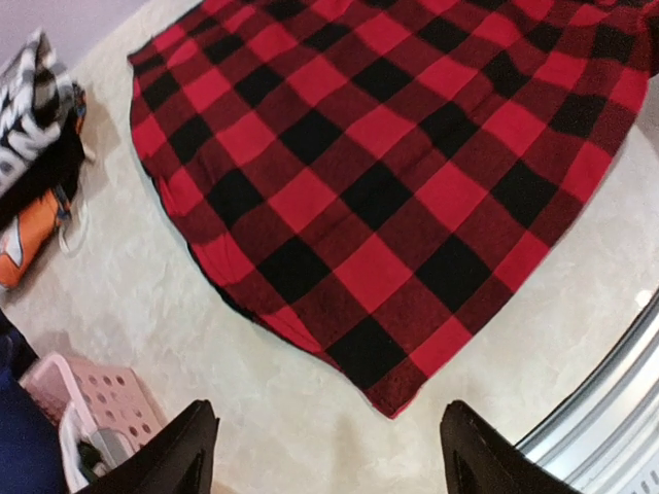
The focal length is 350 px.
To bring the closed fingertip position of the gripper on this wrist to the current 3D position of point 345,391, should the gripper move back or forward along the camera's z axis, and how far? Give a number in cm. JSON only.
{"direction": "forward", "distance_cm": 12.7}

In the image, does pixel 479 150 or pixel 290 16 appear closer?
pixel 479 150

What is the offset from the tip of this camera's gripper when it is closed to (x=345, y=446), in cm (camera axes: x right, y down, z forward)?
(1.2, 8.5, 11.6)

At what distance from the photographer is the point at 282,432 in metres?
0.219

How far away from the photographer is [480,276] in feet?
0.713

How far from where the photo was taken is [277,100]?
11.27 inches

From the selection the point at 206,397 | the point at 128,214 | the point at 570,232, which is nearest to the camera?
the point at 570,232

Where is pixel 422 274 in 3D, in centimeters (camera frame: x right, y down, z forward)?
(6.3, 2.1, 22.6)

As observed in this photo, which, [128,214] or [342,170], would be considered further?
[128,214]

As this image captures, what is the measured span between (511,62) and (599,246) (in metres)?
0.172

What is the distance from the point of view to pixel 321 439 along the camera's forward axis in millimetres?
213

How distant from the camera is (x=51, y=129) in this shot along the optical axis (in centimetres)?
24.4

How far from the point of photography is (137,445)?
0.193 m

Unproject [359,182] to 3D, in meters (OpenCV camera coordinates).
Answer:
(0.023, -0.043, 0.250)

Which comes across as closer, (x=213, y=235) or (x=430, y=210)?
(x=430, y=210)

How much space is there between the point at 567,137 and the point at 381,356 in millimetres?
210

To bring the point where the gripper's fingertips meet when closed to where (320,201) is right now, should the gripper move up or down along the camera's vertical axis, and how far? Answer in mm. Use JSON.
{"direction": "up", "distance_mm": 82}

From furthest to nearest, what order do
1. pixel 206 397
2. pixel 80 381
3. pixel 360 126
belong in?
pixel 360 126 → pixel 206 397 → pixel 80 381

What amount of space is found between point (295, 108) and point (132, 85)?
23.6 cm

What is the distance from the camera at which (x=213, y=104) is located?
0.296m

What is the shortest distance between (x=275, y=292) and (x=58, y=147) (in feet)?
0.865

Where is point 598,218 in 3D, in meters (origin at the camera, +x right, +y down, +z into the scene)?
(0.205, -0.018, 0.210)

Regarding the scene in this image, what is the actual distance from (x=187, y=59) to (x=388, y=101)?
0.219m

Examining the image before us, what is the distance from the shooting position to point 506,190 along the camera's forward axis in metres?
0.225

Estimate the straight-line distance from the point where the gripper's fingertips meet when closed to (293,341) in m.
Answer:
0.137

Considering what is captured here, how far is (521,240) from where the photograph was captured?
0.707 ft

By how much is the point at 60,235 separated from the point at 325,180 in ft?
0.984
